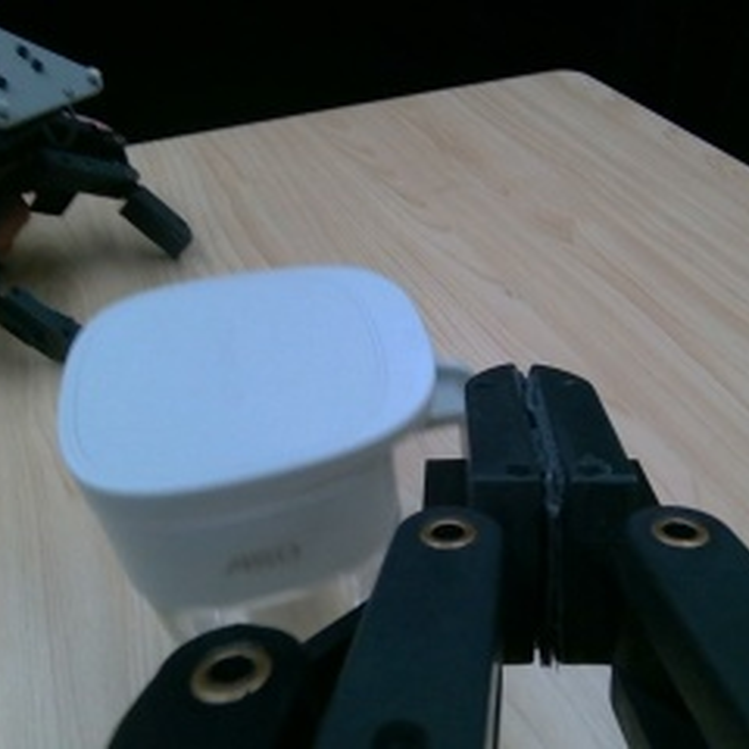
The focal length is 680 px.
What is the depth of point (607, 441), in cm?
8.6
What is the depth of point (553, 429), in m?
0.09
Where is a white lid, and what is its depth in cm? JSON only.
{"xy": [251, 376], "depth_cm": 16.2}
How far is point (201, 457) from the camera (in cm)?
14.3
